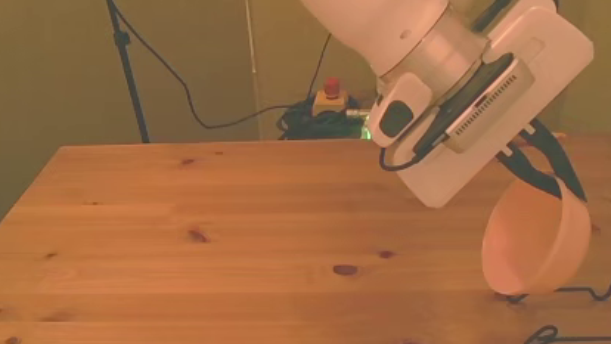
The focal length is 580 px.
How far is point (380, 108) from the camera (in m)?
0.520
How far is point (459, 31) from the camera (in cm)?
47.6
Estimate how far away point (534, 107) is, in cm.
50.8
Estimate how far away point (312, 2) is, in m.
0.482
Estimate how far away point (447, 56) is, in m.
0.473
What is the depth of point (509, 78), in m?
0.501
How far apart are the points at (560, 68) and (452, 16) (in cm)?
10.5
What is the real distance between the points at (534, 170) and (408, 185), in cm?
11.7
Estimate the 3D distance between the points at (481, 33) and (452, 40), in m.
0.041
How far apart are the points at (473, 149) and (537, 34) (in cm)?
11.0
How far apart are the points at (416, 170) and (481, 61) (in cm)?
11.0
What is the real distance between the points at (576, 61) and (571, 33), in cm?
2.4
